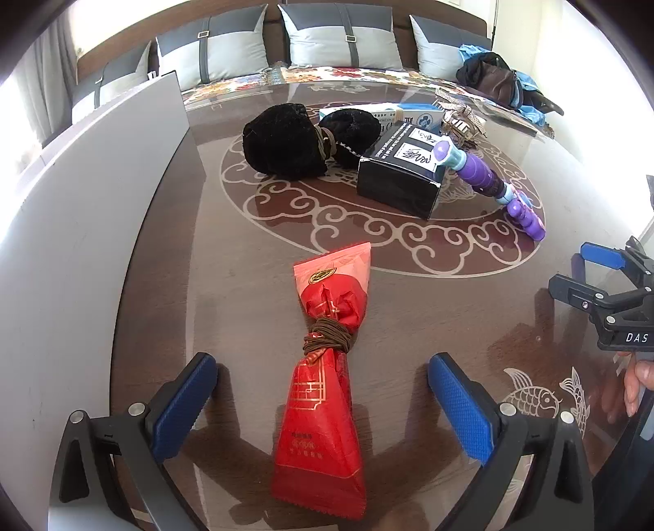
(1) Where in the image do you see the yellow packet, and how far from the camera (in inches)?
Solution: Yellow packet not found
(2) Compare the spot at pixel (156, 199) with the red packet: which one is closer to the camera?
Solution: The red packet
(3) Does the spot at pixel (476, 275) sit beyond the 3 inches mark from the camera?
Solution: Yep
(4) Which one is deeper in the image, the spot at pixel (526, 285) or the spot at pixel (338, 113)?
Solution: The spot at pixel (338, 113)
